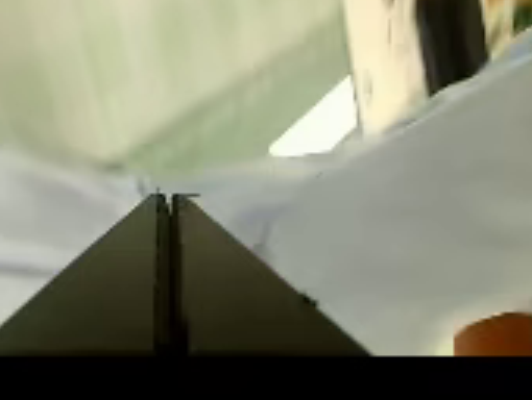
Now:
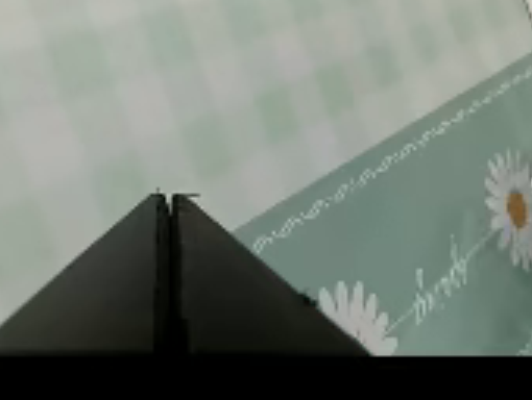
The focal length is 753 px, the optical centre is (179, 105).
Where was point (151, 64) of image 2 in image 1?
out of view
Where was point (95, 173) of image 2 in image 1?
out of view
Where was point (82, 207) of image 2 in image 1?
out of view
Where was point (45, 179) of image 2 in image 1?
out of view
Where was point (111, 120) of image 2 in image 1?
out of view
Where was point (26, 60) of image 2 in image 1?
out of view
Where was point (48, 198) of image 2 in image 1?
out of view
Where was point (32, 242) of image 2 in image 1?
out of view
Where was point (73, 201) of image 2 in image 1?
out of view
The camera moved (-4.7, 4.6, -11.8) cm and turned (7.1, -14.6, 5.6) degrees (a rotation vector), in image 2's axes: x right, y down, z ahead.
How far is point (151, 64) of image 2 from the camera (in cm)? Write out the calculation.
Same point in image 1: out of view, so can't triangulate
Estimated depth ~ 49.5 cm
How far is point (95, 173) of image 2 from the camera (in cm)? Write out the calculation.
Same point in image 1: out of view, so can't triangulate
Estimated depth ~ 44.9 cm
